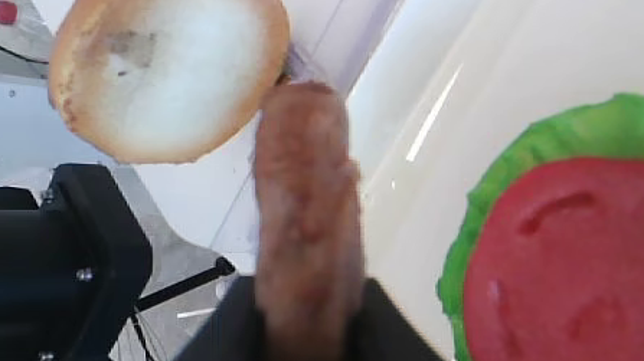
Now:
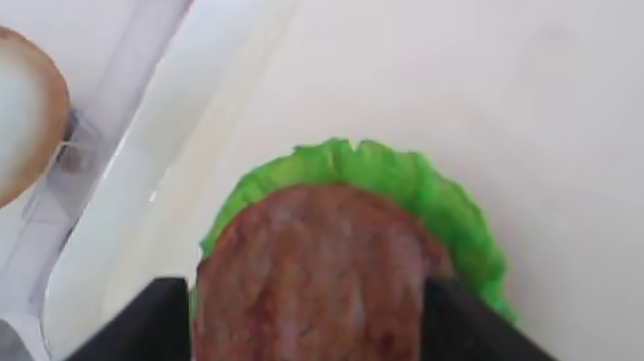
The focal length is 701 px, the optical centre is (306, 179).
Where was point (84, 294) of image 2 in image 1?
hidden
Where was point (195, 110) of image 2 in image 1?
[439, 46]
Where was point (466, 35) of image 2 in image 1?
out of view
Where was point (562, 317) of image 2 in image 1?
out of view
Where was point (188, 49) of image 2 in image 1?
out of view
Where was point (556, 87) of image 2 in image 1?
out of view
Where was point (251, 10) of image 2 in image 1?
out of view
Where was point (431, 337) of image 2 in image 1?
on the gripper
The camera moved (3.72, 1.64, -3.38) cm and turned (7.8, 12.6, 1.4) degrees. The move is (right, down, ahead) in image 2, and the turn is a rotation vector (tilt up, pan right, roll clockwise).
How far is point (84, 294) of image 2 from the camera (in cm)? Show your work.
Same point in image 1: hidden, so can't triangulate
Estimated depth ~ 31.6 cm
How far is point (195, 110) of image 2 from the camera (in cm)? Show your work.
Same point in image 1: (439, 46)
Lens distortion: small
Without the rotation = (439, 46) rotated by (-7.8, -12.6, -1.4) degrees = (280, 143)
Parallax in x = 280 - 195 = 85 px
Pixels from centre = 280 - 306 = -26 px
Depth = (focal length * move right - pixels from centre * move ahead) / parallax = (701 * 3.72 - (-26) * (-3.38)) / 85 = (2607.72 - 87.88) / 85 = 2519.84 / 85 = 29.6 cm
